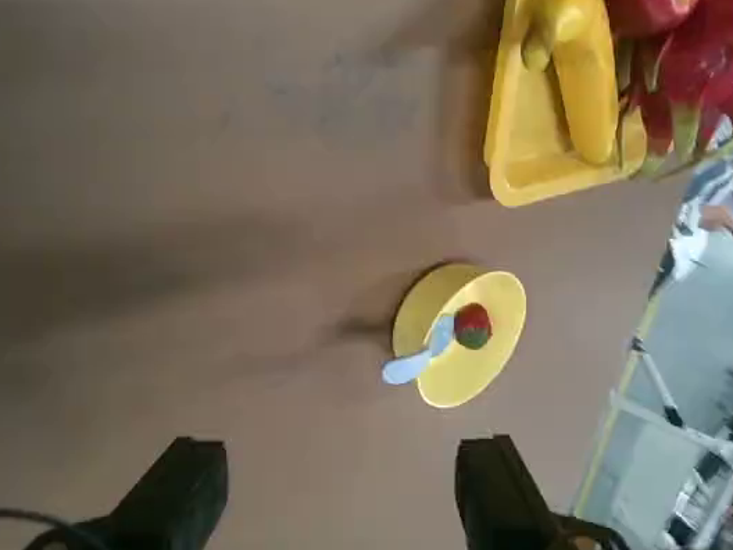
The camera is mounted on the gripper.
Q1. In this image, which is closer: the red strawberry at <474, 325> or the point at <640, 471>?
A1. the red strawberry at <474, 325>

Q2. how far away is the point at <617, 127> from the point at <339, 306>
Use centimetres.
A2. ~26.5 cm

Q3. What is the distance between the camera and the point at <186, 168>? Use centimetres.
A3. ~27.8 cm

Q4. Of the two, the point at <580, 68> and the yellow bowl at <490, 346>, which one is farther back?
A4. the yellow bowl at <490, 346>

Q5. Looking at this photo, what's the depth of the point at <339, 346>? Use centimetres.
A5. ~39.8 cm

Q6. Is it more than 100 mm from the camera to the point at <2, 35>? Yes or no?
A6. yes

